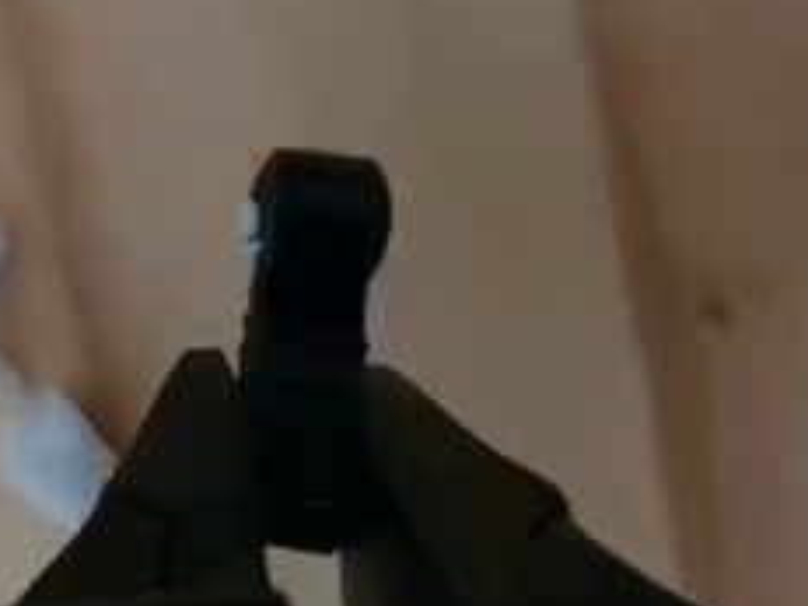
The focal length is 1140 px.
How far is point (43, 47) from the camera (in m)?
0.160
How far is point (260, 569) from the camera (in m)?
0.067
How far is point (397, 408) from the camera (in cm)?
9.4
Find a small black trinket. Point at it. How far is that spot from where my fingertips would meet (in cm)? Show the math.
Where the fingertips would meet: at (360, 426), depth ~ 11.0 cm
Small black trinket: at (320, 303), depth ~ 9.8 cm
Forward = object depth - fingertip depth = 9.8 - 11.0 = -1.2 cm
Right of the fingertips ~ -0.5 cm
Down from the fingertips ~ -1.3 cm
Distance = sqrt(forward**2 + right**2 + down**2) = sqrt((-1.2)**2 + (-0.5)**2 + (-1.3)**2) = 1.8 cm
